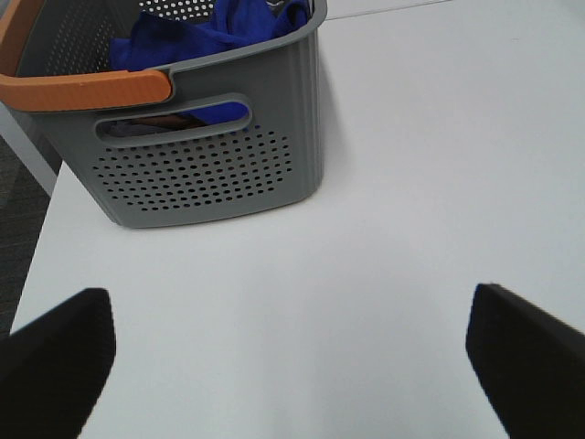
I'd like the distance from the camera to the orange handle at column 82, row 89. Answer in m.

about 0.312 metres

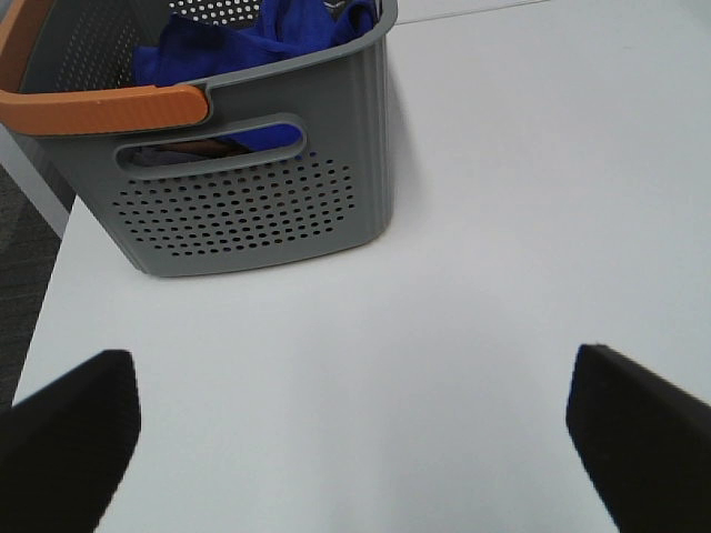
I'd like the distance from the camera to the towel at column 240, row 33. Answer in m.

about 0.491 metres

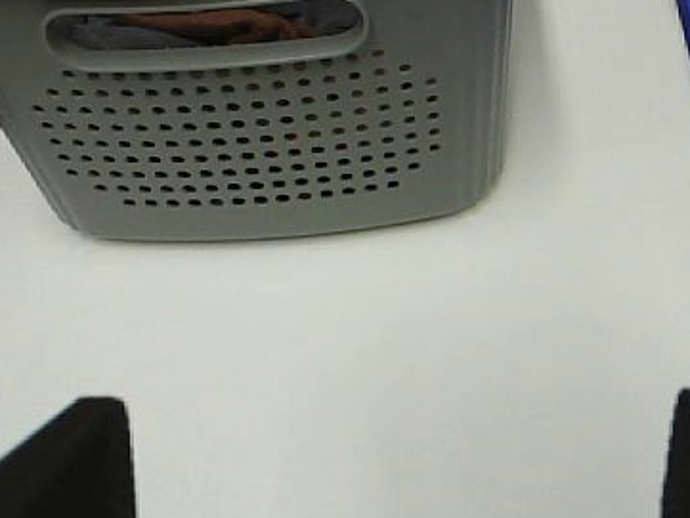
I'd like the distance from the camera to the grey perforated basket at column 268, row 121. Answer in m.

about 0.393 metres

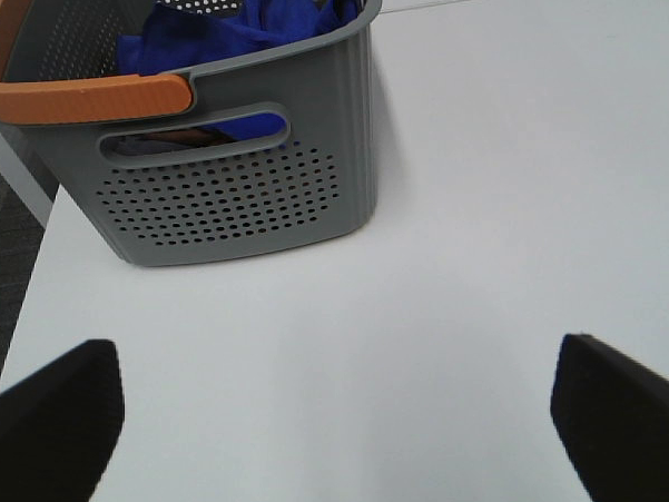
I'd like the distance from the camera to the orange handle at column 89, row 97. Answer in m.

about 0.310 metres

